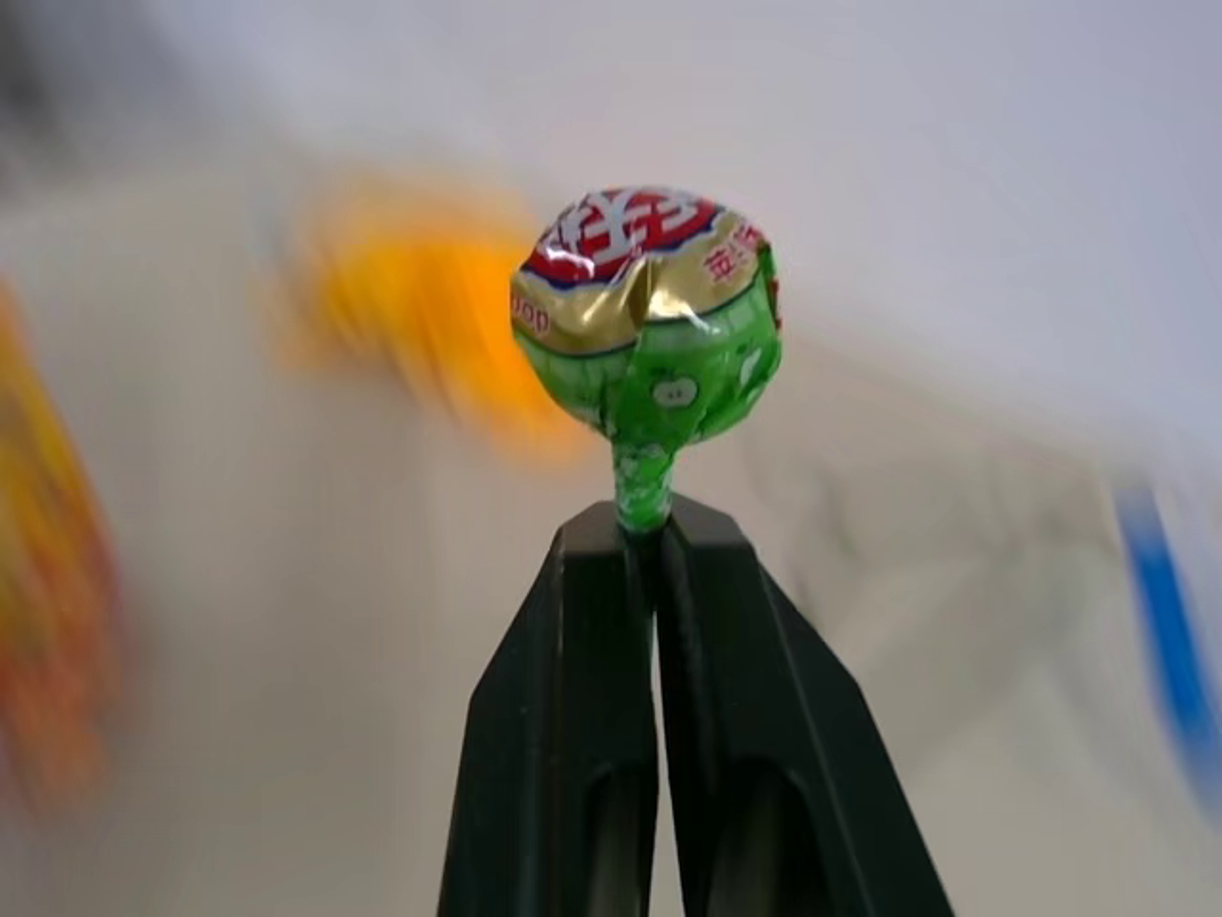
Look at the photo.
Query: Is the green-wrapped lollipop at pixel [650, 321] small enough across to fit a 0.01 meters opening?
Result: no
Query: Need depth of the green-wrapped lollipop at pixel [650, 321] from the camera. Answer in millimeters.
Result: 74 millimeters
